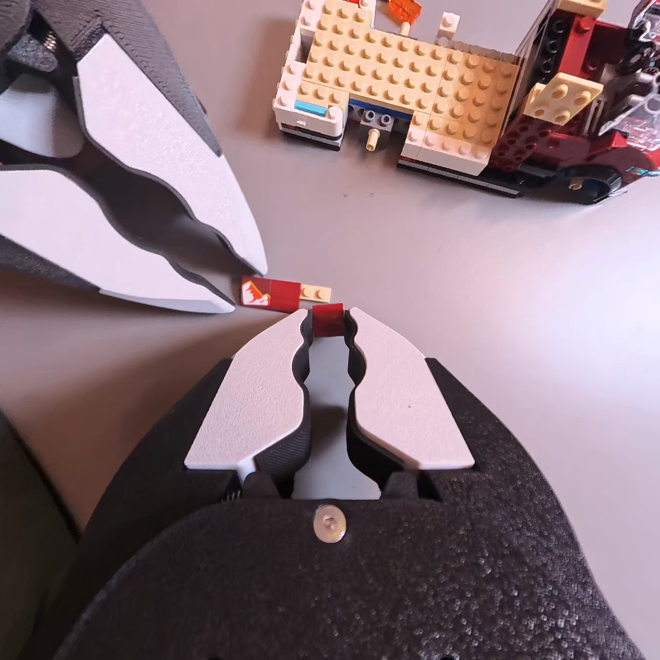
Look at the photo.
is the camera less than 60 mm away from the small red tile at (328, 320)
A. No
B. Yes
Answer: A. No
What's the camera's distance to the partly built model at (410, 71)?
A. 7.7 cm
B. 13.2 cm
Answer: B. 13.2 cm
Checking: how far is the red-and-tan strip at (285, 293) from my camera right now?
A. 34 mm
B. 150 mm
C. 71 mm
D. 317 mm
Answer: B. 150 mm
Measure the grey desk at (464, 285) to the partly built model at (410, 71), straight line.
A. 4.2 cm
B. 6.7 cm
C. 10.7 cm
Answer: C. 10.7 cm
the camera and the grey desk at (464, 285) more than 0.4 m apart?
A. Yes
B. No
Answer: B. No
